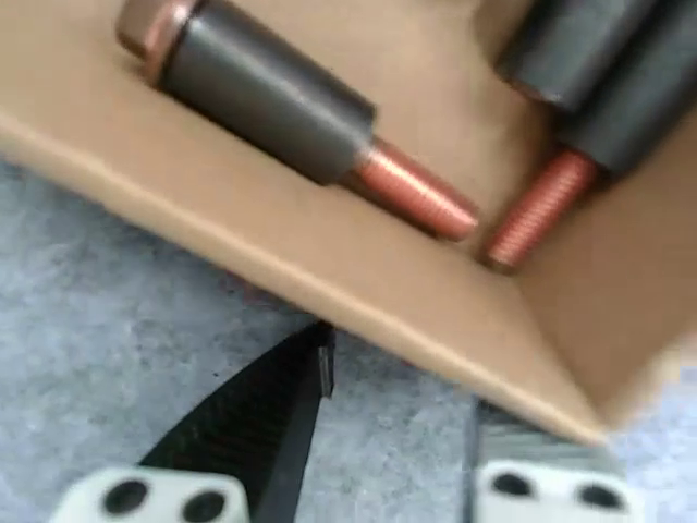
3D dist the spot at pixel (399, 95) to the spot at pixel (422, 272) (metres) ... 0.047
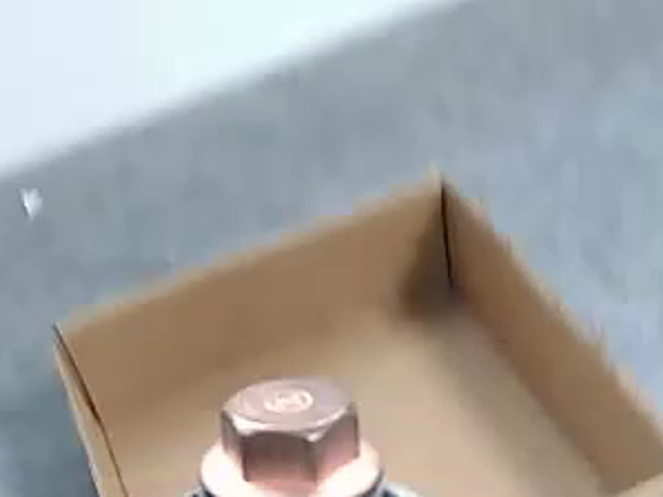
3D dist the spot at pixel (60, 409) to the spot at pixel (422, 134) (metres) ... 0.208
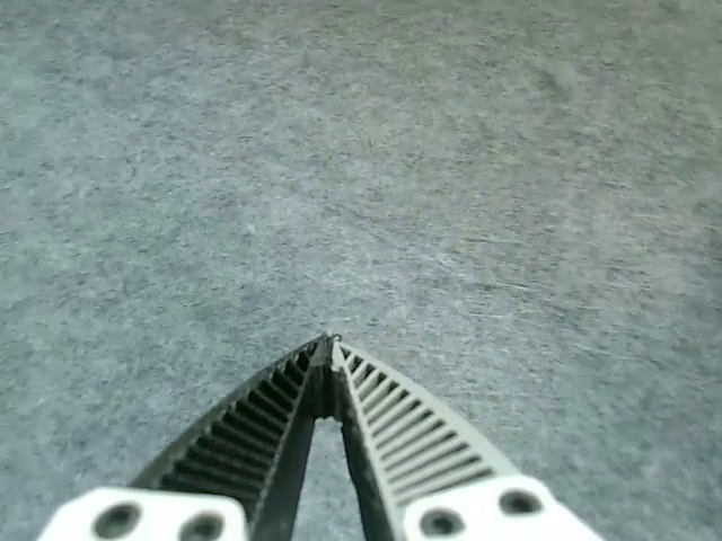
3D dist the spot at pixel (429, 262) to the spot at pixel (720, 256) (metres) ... 0.131
